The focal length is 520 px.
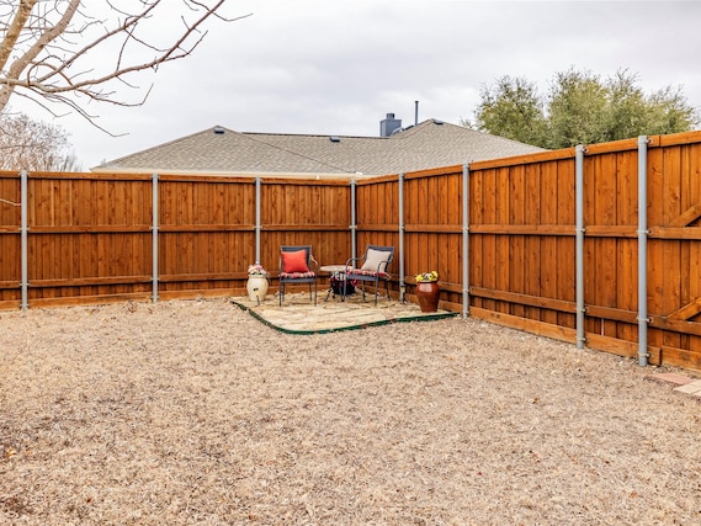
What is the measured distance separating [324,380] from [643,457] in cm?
216

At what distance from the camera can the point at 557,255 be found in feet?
17.1

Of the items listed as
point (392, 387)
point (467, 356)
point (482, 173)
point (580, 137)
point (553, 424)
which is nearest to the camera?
point (553, 424)

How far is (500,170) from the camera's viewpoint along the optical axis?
586 centimetres

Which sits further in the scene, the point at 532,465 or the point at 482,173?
the point at 482,173

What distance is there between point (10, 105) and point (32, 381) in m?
2.03

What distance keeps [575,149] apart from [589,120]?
61.9ft

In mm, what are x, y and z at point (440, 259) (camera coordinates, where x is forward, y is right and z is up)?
(6843, 1164, 48)

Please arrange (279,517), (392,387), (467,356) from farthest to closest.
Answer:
(467,356) > (392,387) > (279,517)

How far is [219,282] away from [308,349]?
3615 mm

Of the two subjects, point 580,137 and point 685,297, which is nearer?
point 685,297

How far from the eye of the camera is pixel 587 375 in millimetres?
4197

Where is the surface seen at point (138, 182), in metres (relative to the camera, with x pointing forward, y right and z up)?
(7.58, -3.10, 1.17)

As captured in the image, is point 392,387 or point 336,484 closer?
point 336,484

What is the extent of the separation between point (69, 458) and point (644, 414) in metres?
3.28

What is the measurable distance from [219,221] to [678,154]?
236 inches

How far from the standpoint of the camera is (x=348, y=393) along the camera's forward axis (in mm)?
3708

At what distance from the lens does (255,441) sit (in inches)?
112

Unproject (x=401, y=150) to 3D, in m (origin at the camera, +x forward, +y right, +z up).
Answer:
(14.51, 1.39, 3.09)

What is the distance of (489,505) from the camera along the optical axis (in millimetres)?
2187

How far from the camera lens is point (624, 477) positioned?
244 centimetres

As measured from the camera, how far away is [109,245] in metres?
7.49

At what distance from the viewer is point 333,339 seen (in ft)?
17.8
